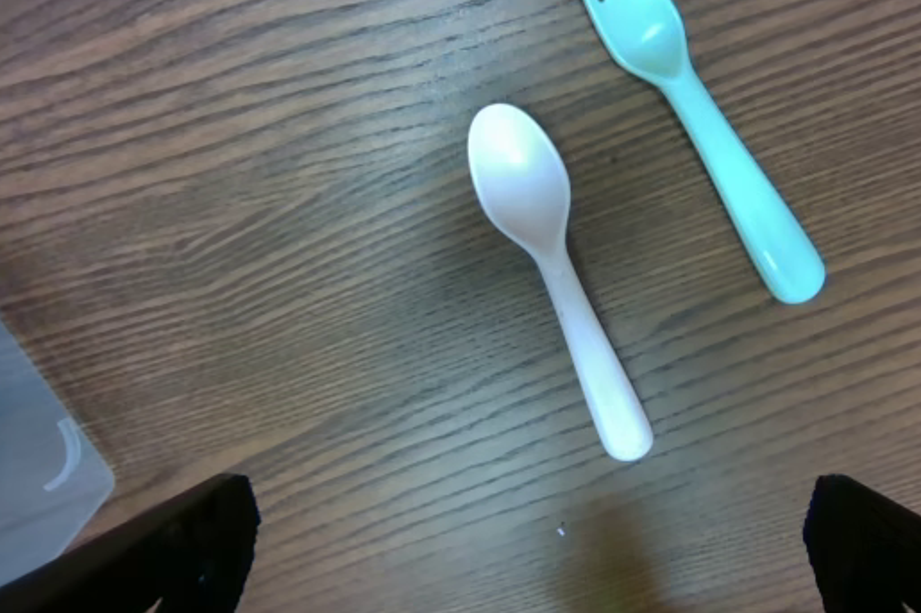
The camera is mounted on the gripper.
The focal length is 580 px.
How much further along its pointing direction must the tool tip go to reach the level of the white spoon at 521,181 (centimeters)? In the gripper's forward direction, the gap from the tips to the white spoon at 521,181 measures 12.9 centimeters.
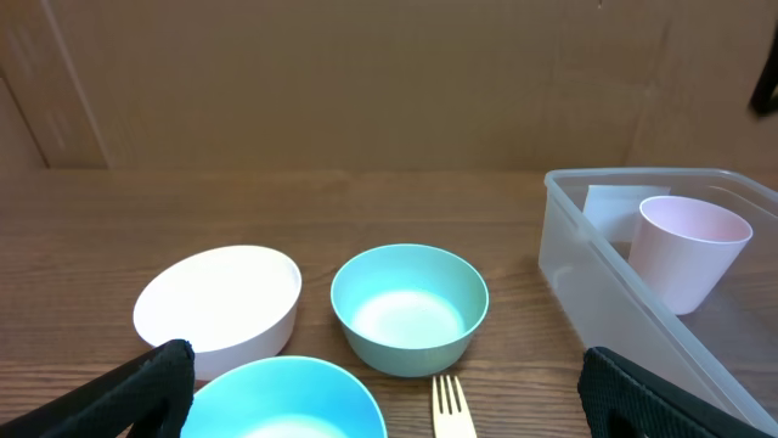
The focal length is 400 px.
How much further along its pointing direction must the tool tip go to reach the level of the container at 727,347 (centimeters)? In the gripper's forward direction, the gap from the tips to the container at 727,347 measures 16.8 centimeters.
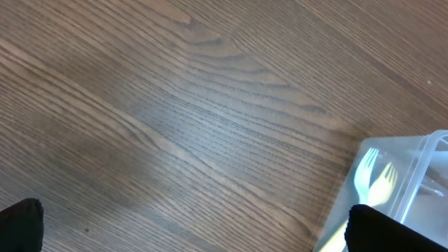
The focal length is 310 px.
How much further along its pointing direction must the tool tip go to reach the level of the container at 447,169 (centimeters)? In the gripper's forward direction, the gap from the tips to the container at 447,169 measures 20.9 centimeters.
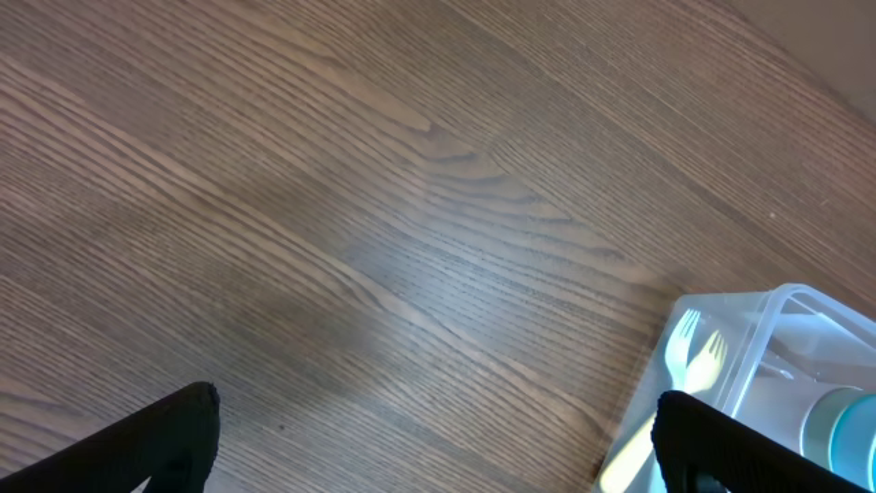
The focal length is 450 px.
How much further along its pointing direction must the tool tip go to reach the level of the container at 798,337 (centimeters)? In the gripper's forward direction, the gap from the tips to the container at 798,337 measures 20.3 centimeters.
